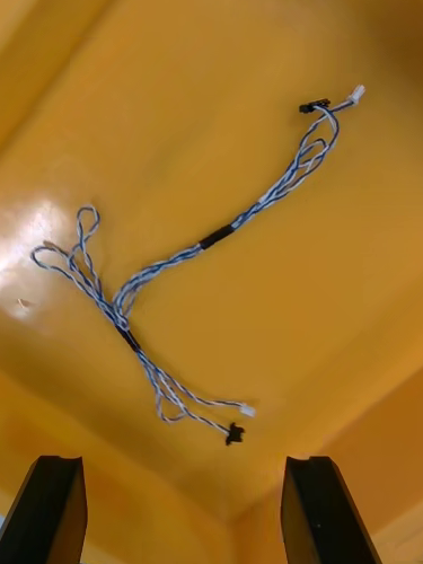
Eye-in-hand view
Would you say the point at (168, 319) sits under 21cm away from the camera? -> no
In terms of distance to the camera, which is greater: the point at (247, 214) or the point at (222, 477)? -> the point at (222, 477)
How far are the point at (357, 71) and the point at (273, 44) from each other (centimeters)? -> 4.4cm
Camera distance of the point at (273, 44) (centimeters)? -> 20.8cm
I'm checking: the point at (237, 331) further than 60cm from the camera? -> no
